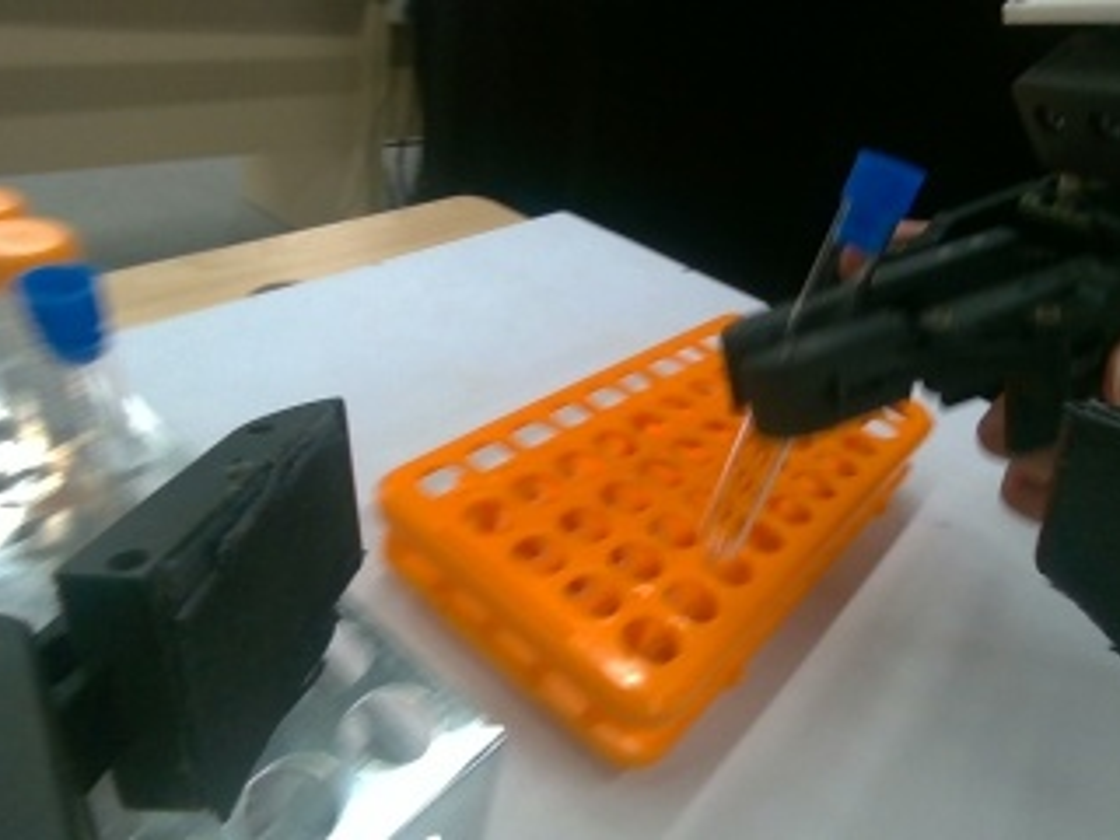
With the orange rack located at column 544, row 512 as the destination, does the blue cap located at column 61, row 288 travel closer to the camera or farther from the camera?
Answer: Farther
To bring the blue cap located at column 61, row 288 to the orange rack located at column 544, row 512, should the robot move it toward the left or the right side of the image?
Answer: Right
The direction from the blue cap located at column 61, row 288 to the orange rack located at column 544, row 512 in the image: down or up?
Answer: Down
